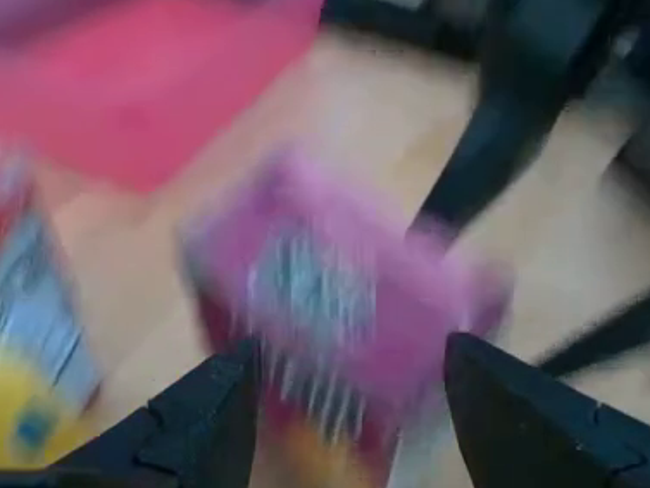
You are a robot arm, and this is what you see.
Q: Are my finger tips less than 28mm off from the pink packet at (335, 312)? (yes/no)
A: Yes
